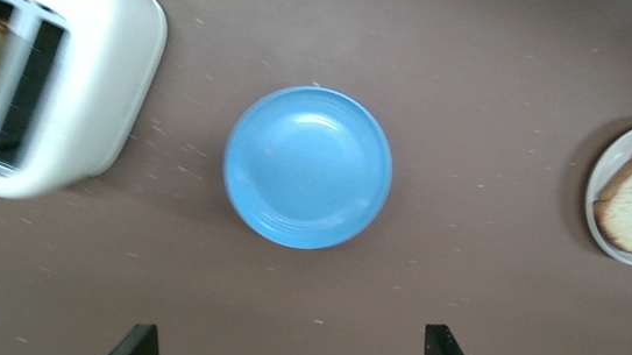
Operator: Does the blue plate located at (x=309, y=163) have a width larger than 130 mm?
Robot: Yes
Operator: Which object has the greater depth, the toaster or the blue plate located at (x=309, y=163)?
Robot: blue plate
